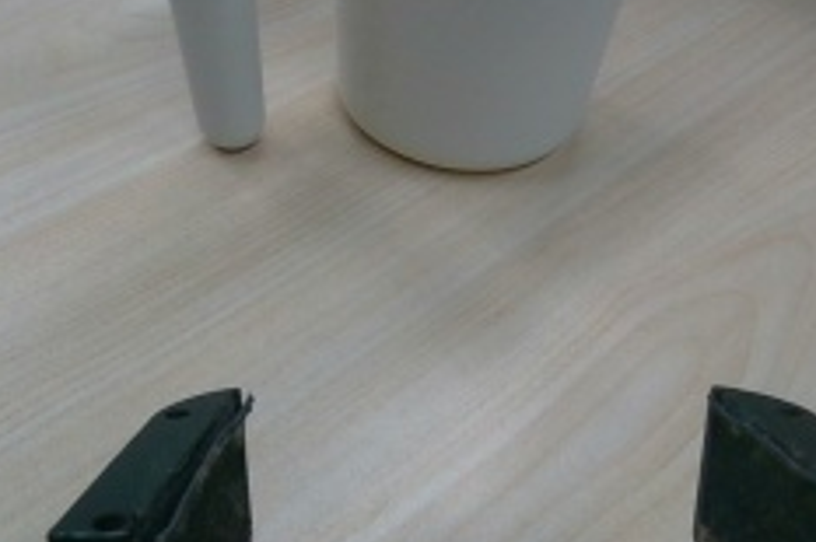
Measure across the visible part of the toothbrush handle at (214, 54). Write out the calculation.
Physical span ≈ 1.7 cm
Endpoints: (185, 61), (257, 46)
Span in pixels = sqrt((257 - 185)^2 + (61 - 46)^2) = 74 px
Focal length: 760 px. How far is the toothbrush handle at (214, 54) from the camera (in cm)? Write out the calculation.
Depth = focal length * physical span / span in pixels = 760 * 1.7 / 74 = 17.5 cm
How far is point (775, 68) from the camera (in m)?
0.250
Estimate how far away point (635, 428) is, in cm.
15.8
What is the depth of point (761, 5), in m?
0.275
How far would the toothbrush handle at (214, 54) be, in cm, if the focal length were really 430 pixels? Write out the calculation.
Depth = focal length * physical span / span in pixels = 430 * 1.7 / 74 = 9.9 cm
